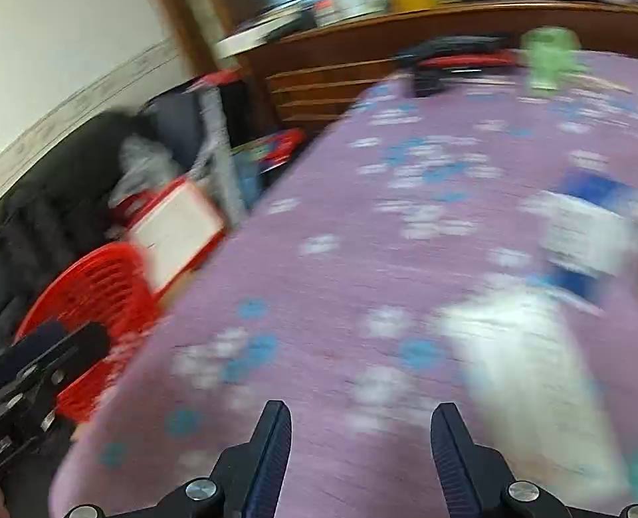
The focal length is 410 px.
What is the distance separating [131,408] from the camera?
11.14 inches

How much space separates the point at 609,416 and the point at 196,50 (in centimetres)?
159.3

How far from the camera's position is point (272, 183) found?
105.6cm

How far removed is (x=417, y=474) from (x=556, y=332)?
118 millimetres

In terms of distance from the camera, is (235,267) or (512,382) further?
(235,267)

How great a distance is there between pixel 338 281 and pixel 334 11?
0.917m

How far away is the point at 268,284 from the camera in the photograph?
337mm

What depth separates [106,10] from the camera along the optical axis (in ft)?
4.064

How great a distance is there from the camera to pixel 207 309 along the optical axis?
340mm

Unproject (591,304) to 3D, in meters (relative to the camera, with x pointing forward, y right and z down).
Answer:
(0.212, 0.168, 0.024)

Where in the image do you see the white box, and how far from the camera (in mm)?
[532,372], 197 mm

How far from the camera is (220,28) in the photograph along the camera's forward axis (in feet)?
3.819

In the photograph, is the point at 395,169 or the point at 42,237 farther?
the point at 42,237

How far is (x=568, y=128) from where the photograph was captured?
0.374 metres

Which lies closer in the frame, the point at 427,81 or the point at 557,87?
the point at 557,87

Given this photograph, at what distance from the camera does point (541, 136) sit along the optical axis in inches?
14.76

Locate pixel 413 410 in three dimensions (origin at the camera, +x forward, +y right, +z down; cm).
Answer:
(20.9, 5.1, 8.3)

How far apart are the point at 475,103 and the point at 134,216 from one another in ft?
2.977
